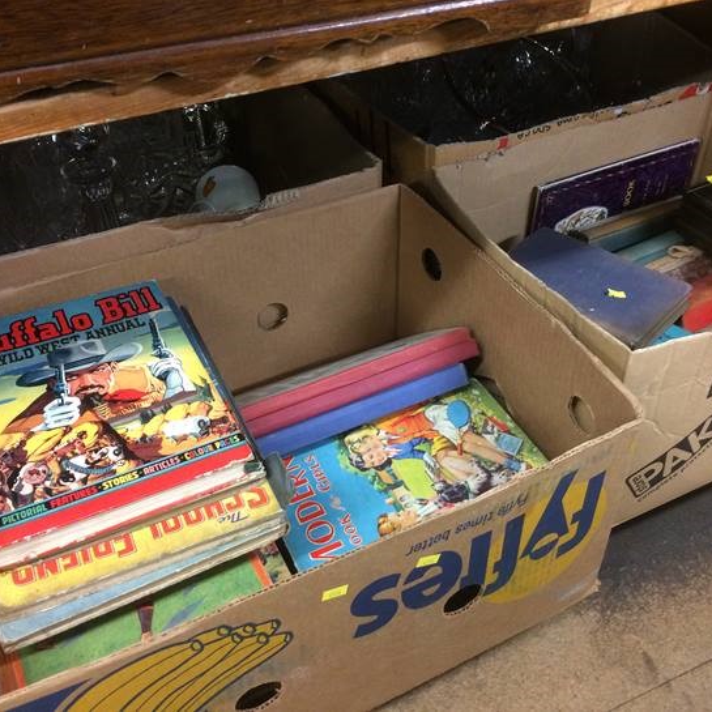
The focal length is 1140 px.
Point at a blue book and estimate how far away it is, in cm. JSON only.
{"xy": [400, 472], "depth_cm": 98.1}
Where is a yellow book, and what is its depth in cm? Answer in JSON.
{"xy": [133, 549], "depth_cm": 76.7}
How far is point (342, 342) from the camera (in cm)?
114.1
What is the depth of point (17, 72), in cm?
62.4
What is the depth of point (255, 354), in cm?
108.9
